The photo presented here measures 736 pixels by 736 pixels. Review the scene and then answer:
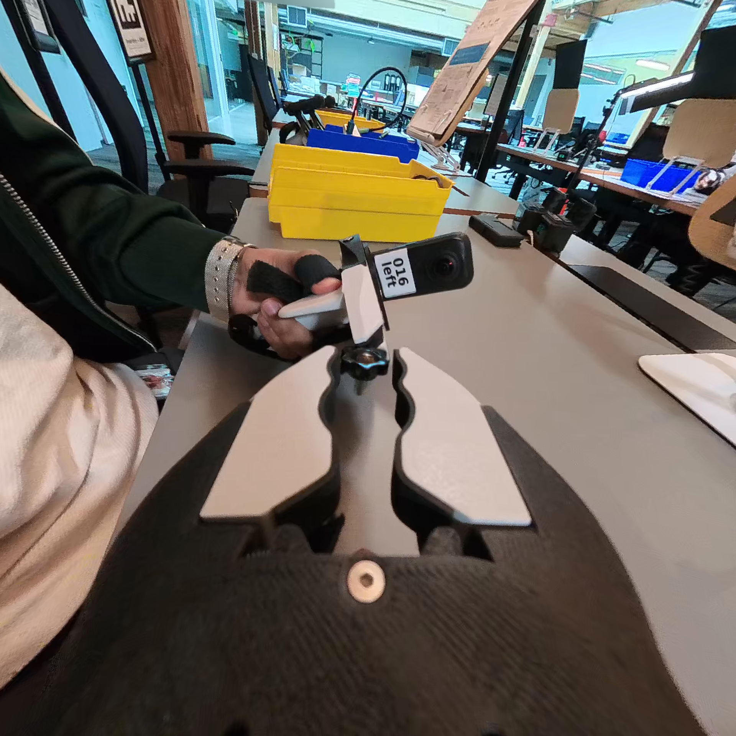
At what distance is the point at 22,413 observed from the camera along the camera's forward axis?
8.16 inches

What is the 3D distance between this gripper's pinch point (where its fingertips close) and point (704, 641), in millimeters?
236

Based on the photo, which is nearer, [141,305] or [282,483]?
[282,483]

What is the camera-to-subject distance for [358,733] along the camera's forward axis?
0.037m

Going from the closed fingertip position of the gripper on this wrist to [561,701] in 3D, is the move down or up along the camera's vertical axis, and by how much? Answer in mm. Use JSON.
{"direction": "down", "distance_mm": 50}

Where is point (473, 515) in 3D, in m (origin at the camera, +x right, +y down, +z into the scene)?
(0.022, 0.031, 0.065)

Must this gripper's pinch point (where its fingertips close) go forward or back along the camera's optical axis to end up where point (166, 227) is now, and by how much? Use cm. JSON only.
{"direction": "forward", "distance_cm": 12.5}

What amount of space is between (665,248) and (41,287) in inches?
89.50

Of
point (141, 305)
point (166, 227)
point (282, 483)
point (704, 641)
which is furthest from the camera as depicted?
point (141, 305)

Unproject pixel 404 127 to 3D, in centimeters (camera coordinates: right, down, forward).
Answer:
(46.5, -305.6, 392.3)

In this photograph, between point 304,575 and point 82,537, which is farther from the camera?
point 82,537

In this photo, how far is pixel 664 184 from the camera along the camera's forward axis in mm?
1617

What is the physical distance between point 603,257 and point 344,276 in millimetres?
712

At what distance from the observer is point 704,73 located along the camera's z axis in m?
1.314

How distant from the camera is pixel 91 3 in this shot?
3476 millimetres

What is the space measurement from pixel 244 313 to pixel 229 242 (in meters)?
0.065

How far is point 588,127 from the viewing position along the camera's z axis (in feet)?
14.693

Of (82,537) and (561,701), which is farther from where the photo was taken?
(82,537)

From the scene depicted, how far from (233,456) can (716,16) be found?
9234 mm

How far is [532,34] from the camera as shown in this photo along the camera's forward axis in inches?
46.42

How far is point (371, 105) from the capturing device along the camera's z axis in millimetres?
4586

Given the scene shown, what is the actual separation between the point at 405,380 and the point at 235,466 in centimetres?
5.8

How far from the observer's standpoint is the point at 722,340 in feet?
1.406

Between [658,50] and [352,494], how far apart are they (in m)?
8.192

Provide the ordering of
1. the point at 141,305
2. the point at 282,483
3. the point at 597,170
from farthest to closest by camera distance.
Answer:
the point at 597,170, the point at 141,305, the point at 282,483

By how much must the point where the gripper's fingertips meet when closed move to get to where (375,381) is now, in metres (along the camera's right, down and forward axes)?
(0.007, 0.020, 0.137)

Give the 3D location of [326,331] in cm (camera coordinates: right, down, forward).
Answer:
(-3.1, -2.7, 23.2)
